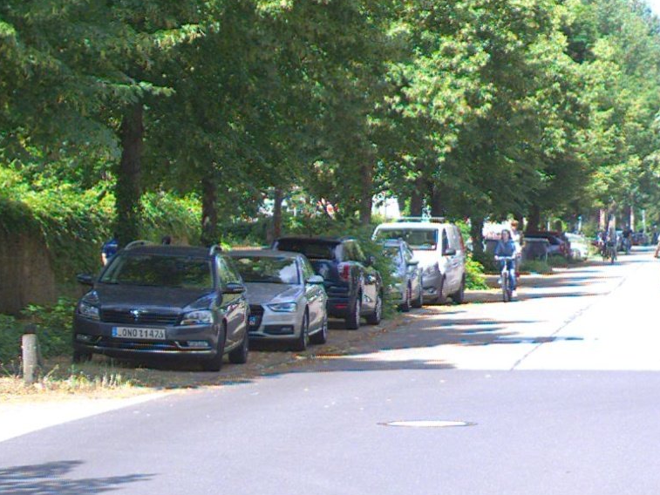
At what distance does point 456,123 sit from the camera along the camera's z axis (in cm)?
7317

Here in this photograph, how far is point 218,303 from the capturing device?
35.1m

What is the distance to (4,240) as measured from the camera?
49.8 metres

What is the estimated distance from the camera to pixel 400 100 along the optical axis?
5750 centimetres

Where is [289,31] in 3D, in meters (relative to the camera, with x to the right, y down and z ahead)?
(-0.63, -3.43, 47.95)

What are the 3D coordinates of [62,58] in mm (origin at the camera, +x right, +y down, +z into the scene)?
(-2670, -1876, 30042)

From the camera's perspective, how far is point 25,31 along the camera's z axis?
2967 cm

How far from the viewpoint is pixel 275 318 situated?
138 feet

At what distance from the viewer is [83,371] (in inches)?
1264

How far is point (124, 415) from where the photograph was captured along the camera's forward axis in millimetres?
25597

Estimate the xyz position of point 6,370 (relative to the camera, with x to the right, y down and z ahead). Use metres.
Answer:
(-3.43, 1.30, 31.92)

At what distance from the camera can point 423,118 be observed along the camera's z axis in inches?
2749

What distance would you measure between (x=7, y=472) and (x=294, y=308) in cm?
2276
